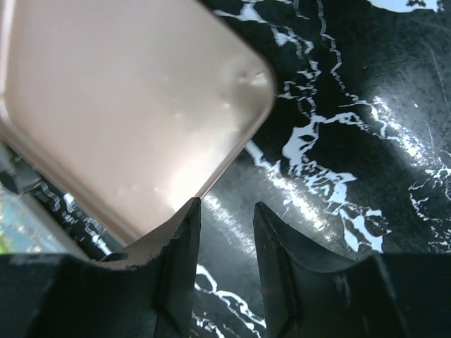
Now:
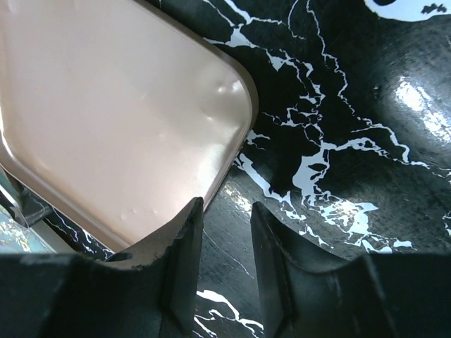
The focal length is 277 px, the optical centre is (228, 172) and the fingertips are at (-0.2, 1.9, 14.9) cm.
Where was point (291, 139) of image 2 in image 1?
[285, 110]
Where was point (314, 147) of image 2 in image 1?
[305, 119]
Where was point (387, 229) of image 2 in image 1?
[361, 198]
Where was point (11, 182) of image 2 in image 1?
[3, 144]
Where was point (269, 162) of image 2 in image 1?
[263, 132]
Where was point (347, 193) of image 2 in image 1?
[331, 164]
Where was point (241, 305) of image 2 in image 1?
[220, 277]
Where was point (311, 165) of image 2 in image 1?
[301, 136]
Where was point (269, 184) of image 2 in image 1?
[261, 153]
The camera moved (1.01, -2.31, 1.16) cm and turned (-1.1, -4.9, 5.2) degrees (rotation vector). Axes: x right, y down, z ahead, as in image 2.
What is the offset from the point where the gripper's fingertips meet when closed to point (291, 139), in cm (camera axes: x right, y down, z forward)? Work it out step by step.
Match in image 1: (285, 110)
Lens distortion: small
Without the rotation = (285, 110) rotated by (1.1, 4.9, -5.2) degrees = (304, 97)
Parallax in y = 97 − 139 = -42 px
Pixels from centre = 97 − 172 = -75 px
Depth = (focal length × move down − pixels from centre × move ahead) / parallax = (277 × (-2.31) − (-75) × 1.16) / (-42) = (-639.87 − (-87)) / (-42) = -552.87 / (-42) = 13.2 cm
Right of the camera = (x − centre x) × depth / focal length = (291 − 228) × 13.2 / 277 = 3.0 cm
Down from the camera = (y − centre y) × depth / focal length = (139 − 172) × 13.2 / 277 = -1.6 cm
From the fingertips = (right, down, depth) − fingertips = (3.0, -1.6, 13.2) − (-0.2, 1.9, 14.9) = (3.2, -3.5, -1.7) cm
Between the fingers? no
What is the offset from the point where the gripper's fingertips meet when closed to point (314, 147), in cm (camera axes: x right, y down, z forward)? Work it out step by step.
Match in image 1: (305, 119)
Lens distortion: small
Without the rotation = (305, 119) rotated by (1.1, 4.9, -5.2) degrees = (326, 104)
Parallax in y = 104 − 147 = -43 px
Pixels from centre = 104 − 172 = -68 px
Depth = (focal length × move down − pixels from centre × move ahead) / parallax = (277 × (-2.31) − (-68) × 1.16) / (-43) = (-639.87 − (-78.88)) / (-43) = -560.99 / (-43) = 13.0 cm
Right of the camera = (x − centre x) × depth / focal length = (314 − 228) × 13.0 / 277 = 4.0 cm
Down from the camera = (y − centre y) × depth / focal length = (147 − 172) × 13.0 / 277 = -1.2 cm
From the fingertips = (right, down, depth) − fingertips = (4.0, -1.2, 13.0) − (-0.2, 1.9, 14.9) = (4.2, -3.1, -1.9) cm
Between the fingers? no
